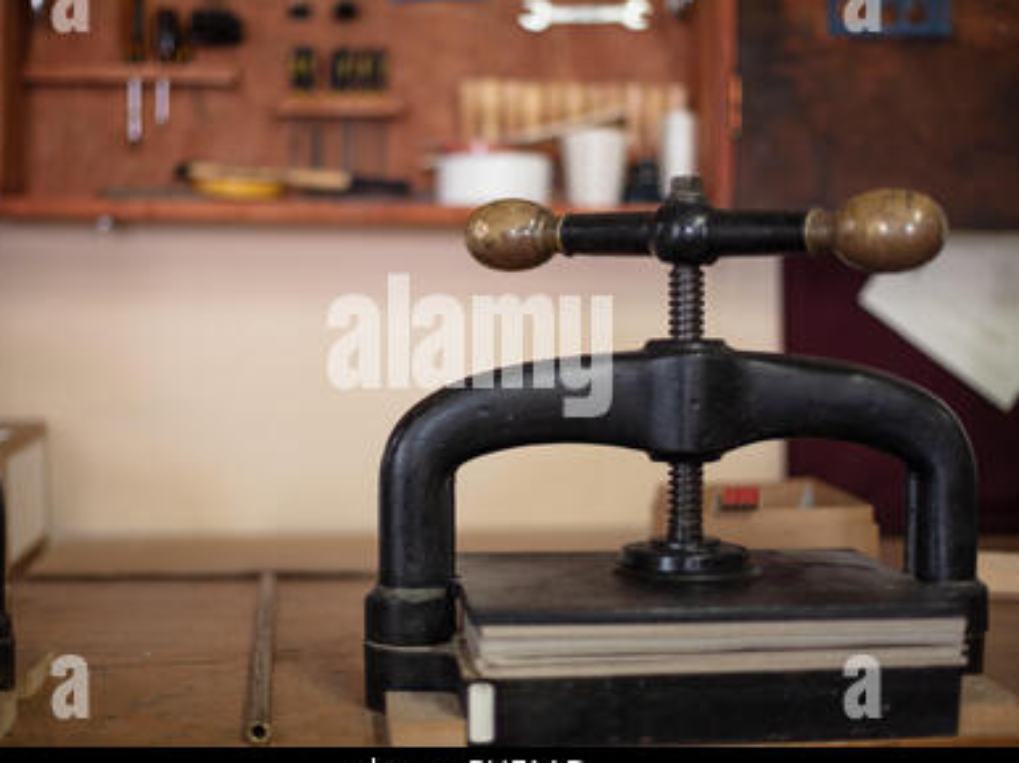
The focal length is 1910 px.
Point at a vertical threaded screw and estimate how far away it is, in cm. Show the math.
Location: (685, 471)
Endpoints: (685, 547), (687, 265)
Span in the image = √((687 - 685)² + (547 - 265)²) = 282 px
Physical span ≈ 22.6 cm
Distance from the camera = focal length · physical span / span in the image = 1910 · 22.6 / 282 = 153.1 cm
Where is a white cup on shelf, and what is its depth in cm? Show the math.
Location: (595, 167)
Endpoints: (595, 128), (595, 207)
Span in the image = 207 - 128 = 79 px
Physical span ≈ 9.2 cm
Distance from the camera = focal length · physical span / span in the image = 1910 · 9.2 / 79 = 222.4 cm
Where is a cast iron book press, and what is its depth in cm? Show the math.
Location: (682, 579)
Endpoints: (365, 637), (956, 421)
Span in the image = √((956 - 365)² + (637 - 421)²) = 629 px
Physical span ≈ 48.8 cm
Distance from the camera = focal length · physical span / span in the image = 1910 · 48.8 / 629 = 148.2 cm
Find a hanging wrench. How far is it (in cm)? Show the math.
Location: (584, 14)
Endpoints: (521, 14), (650, 14)
Span in the image = 650 - 521 = 129 px
Physical span ≈ 16.1 cm
Distance from the camera = focal length · physical span / span in the image = 1910 · 16.1 / 129 = 238.4 cm
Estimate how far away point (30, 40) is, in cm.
228.3
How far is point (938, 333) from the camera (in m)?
2.43
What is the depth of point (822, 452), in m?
2.45
